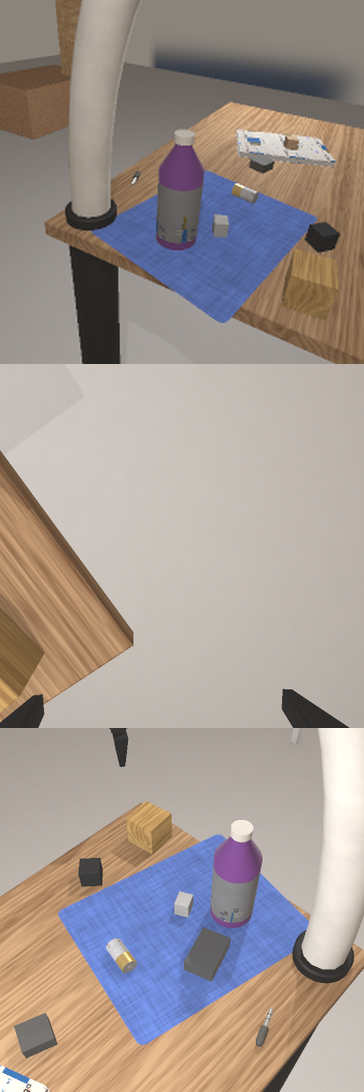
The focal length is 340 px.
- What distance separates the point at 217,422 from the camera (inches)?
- 38.3 inches
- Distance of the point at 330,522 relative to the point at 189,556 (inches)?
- 16.7 inches
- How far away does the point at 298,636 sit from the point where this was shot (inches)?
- 43.5 inches
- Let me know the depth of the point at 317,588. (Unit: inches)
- 42.8 inches
